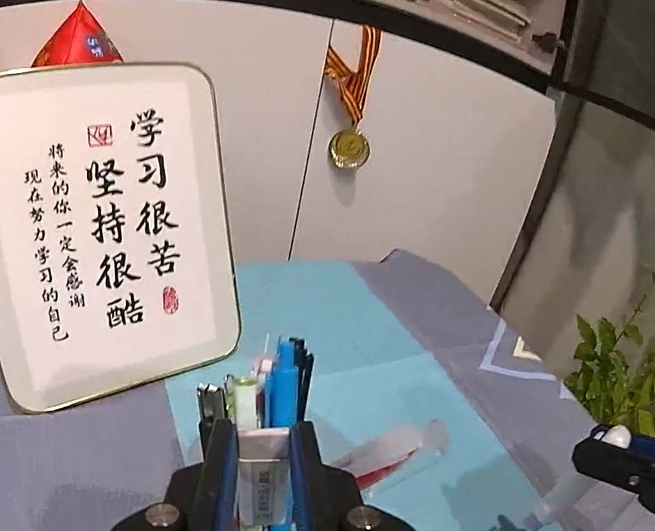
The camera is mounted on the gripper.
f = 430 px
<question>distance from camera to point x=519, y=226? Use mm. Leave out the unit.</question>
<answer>918</answer>
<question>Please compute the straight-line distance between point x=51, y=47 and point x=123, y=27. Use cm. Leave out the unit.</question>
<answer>11.0</answer>
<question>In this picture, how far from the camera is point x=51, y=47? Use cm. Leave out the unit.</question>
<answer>37.0</answer>
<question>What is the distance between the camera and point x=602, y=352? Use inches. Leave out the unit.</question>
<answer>22.5</answer>
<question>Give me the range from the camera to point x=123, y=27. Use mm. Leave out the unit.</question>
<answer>449</answer>
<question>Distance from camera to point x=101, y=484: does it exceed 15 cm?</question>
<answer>yes</answer>
